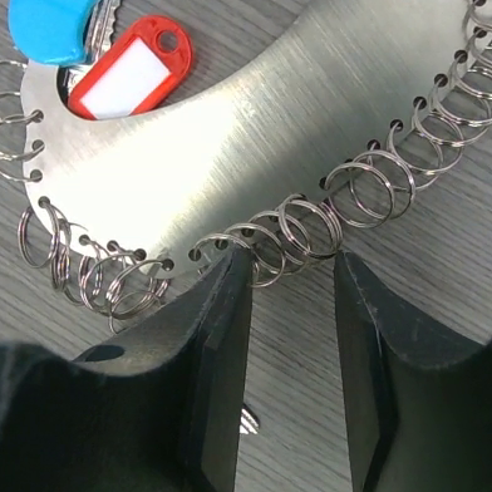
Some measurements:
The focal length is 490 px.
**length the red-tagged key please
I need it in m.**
0.041 m

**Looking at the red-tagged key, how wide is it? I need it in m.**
0.022 m

